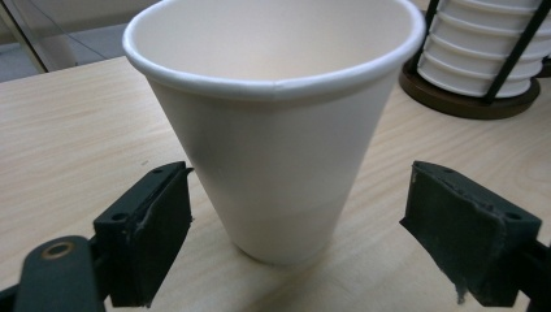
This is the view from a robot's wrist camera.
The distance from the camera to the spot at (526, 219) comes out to 6.1 centimetres.
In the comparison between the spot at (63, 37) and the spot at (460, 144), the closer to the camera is the spot at (460, 144).
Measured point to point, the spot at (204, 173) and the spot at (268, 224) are 3.1 centimetres apart.
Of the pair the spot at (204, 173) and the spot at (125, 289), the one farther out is the spot at (204, 173).
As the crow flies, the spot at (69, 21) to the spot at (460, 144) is 160.6 centimetres.
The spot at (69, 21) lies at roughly 125.3 centimetres from the camera.
